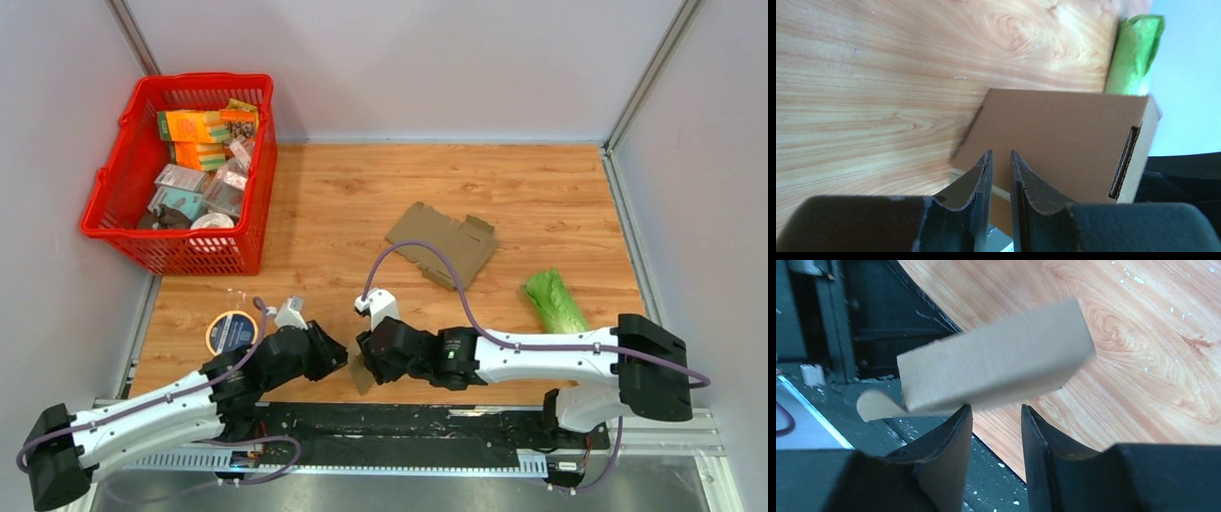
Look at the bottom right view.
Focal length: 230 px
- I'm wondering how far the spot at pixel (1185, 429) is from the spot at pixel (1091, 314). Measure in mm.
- ~134 millimetres
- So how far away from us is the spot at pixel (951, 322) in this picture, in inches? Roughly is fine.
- ~5 inches
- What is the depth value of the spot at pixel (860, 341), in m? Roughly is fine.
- ~0.11 metres
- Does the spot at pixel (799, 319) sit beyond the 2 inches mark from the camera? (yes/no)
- yes
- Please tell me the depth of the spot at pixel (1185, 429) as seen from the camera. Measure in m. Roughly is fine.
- ~0.20 metres
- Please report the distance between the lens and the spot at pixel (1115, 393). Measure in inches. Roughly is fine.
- ~8 inches
